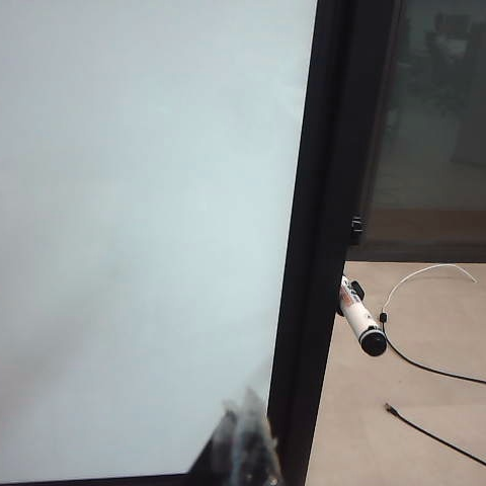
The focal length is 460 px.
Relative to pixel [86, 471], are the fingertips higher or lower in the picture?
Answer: Higher.
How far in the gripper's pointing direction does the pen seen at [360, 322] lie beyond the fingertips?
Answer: 15.0 cm.
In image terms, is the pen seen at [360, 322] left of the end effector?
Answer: No.
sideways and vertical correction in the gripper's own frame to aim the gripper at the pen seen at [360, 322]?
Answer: Right 5.3 cm / down 10.5 cm.
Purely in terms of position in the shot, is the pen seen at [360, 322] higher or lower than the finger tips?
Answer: Higher.
